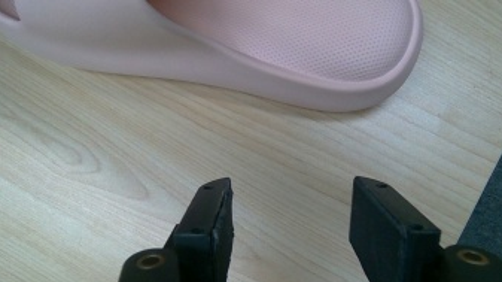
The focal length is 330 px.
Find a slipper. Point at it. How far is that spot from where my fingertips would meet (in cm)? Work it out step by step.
Where the fingertips would meet: pixel (291, 197), depth ≈ 11.2 cm
Slipper: pixel (312, 54), depth ≈ 17.6 cm
Ahead = object depth − fingertip depth = 17.6 − 11.2 = 6.4 cm
Right of the fingertips ≈ 1.6 cm
Down from the fingertips ≈ -7.4 cm
Total distance = √(ahead² + right² + down²) = √(6.4² + 1.6² + (-7.4)²) = 9.9 cm
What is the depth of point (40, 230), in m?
0.21
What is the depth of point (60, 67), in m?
0.21
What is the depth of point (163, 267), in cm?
7.0
